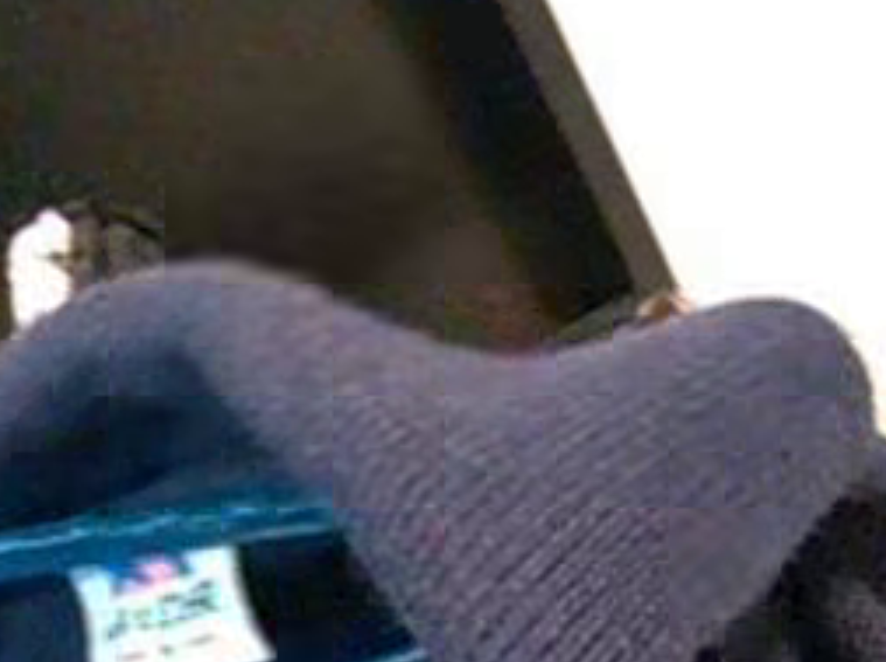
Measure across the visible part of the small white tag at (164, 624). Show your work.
Real span ≈ 1.7 cm
Endpoints: (90, 638), (249, 609)
Apparent span = √((249 - 90)² + (638 - 609)²) = 162 px
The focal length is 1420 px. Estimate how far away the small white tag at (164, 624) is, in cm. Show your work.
Depth = focal length · real span / apparent span = 1420 · 1.7 / 162 = 14.9 cm
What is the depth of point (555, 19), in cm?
97.3
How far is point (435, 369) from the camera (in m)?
0.093
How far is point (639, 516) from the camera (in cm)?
8.1
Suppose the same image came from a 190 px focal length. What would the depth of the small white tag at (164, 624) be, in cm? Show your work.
Depth = focal length · real span / apparent span = 190 · 1.7 / 162 = 2.0 cm
